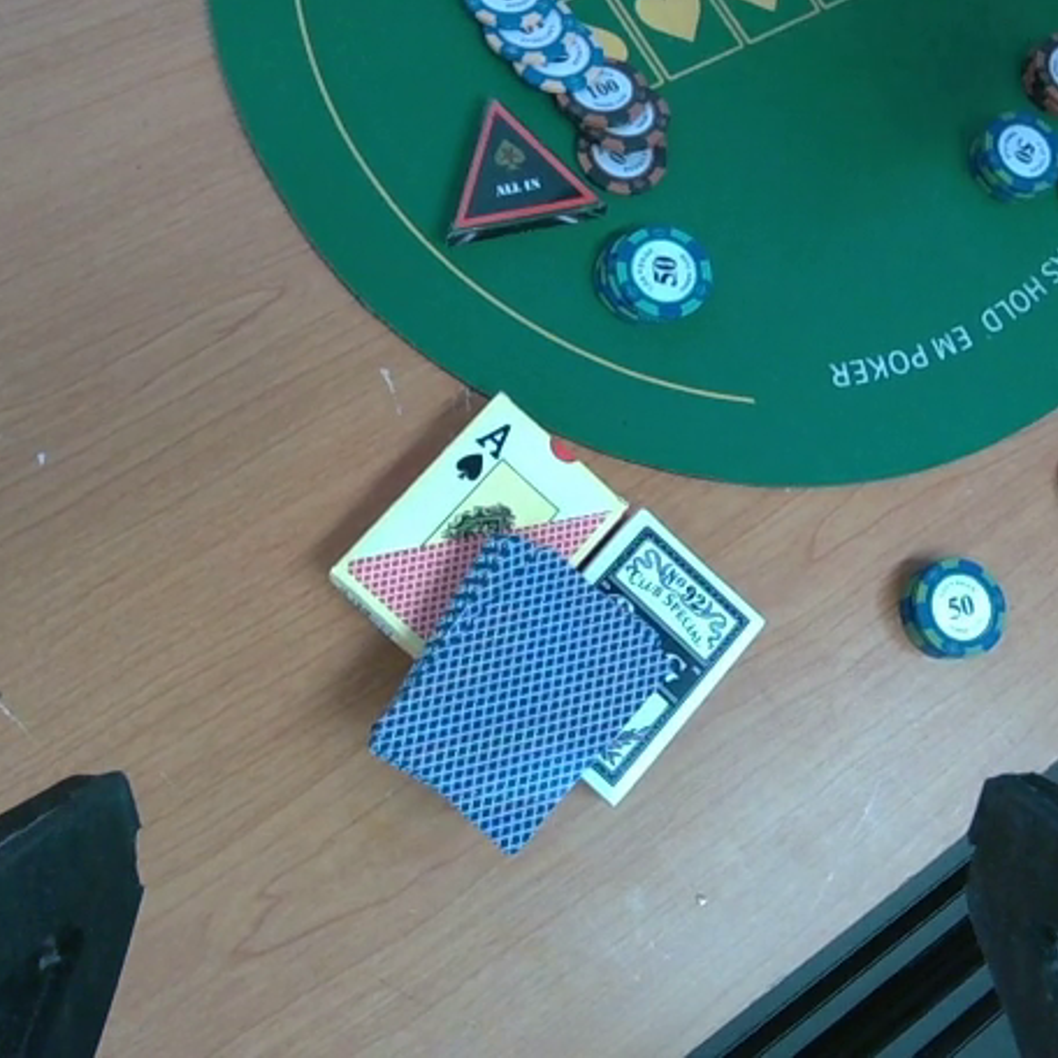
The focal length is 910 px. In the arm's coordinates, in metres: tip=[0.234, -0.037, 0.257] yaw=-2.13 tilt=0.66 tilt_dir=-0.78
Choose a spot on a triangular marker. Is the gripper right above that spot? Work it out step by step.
Triangular marker: pixel (518, 186)
Going straight down, the gripper lands at: (451, 742)
Gap right in the image ≈ 0.025 m
Gap up in the image ≈ 0.217 m
Image right, in the arm's axes = (cos(yaw), sin(yaw)) = (cos(-2.13), sin(-2.13)) = (-0.531, -0.848)
Image up, in the arm's axes = (-sin(yaw), cos(yaw)) = (0.848, -0.531)
Move = gap right * image right + gap up * image up = 0.025 * (-0.531, -0.848) + 0.217 * (0.848, -0.531) = (0.171, -0.136) m
Target = tip + move = (0.234, -0.037) + (0.171, -0.136) = (0.405, -0.173) m
Distance to move = sqrt(0.171^2 + (-0.136)^2) = 0.218 m
Lined up (within 0.02 m)? 0.218 >= 0.02, so no
